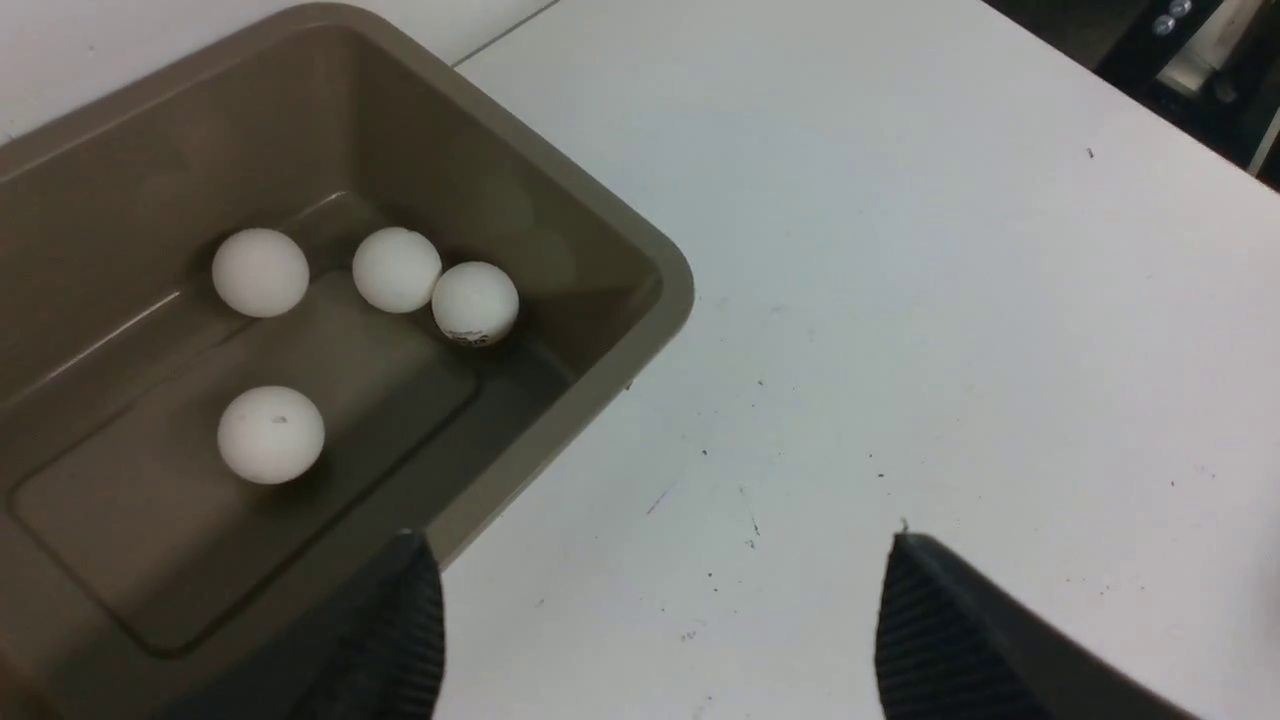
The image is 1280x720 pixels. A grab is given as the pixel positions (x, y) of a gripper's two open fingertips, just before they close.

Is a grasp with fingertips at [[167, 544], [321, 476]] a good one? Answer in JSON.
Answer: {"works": false, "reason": "slips"}

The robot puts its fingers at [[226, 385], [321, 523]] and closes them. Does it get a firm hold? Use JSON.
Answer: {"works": true}

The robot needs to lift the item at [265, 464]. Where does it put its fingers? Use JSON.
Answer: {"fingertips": [[198, 475], [350, 426]]}

